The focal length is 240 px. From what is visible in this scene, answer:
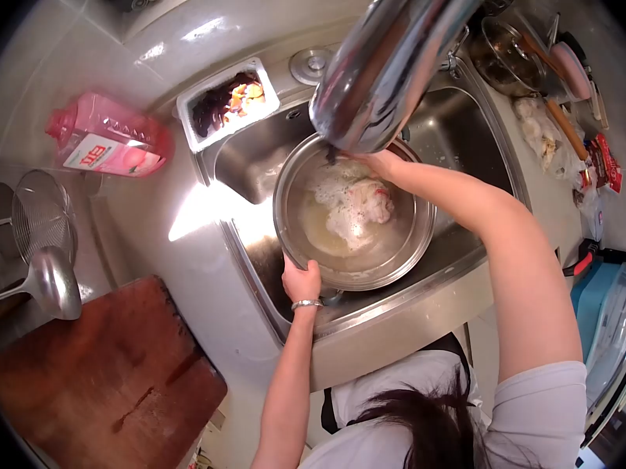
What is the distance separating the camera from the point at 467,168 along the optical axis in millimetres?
525

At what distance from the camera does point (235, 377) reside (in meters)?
0.392

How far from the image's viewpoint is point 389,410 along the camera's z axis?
0.158 meters

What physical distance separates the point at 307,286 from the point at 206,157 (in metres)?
0.291

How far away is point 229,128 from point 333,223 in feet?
1.080

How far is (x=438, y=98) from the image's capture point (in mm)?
430

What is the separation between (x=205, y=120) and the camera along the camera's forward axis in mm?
322

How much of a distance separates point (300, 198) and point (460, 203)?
1.245 feet

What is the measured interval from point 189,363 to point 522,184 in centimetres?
74.6

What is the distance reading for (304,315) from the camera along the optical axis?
1.241 ft

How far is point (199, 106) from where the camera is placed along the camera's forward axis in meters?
0.320

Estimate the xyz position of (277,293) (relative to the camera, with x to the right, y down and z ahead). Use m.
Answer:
(-0.070, 0.114, 0.456)

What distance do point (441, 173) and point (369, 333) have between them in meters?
0.281

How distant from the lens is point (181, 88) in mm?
296

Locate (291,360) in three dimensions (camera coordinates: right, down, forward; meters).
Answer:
(-0.034, 0.195, 0.336)

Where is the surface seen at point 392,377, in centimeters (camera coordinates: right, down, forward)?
(14.2, 26.0, 36.2)

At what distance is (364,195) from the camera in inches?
21.97
